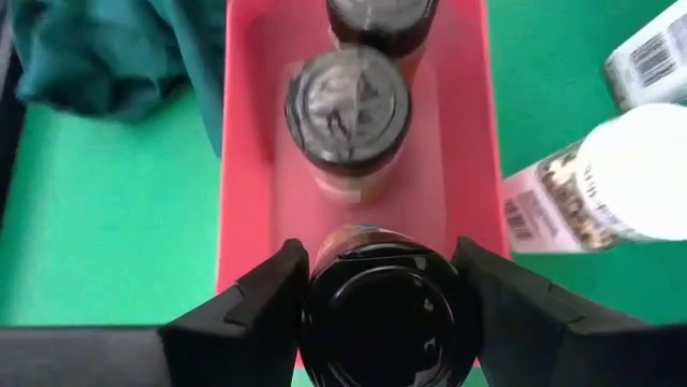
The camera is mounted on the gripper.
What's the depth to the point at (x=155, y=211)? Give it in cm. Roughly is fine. approx. 22 centimeters
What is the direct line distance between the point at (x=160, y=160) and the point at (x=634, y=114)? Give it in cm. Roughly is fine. approx. 25 centimeters
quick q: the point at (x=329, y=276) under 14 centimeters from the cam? yes
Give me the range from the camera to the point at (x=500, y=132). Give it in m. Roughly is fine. approx. 0.23 meters
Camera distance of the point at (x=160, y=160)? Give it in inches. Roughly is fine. approx. 9 inches
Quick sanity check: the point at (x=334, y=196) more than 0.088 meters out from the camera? yes
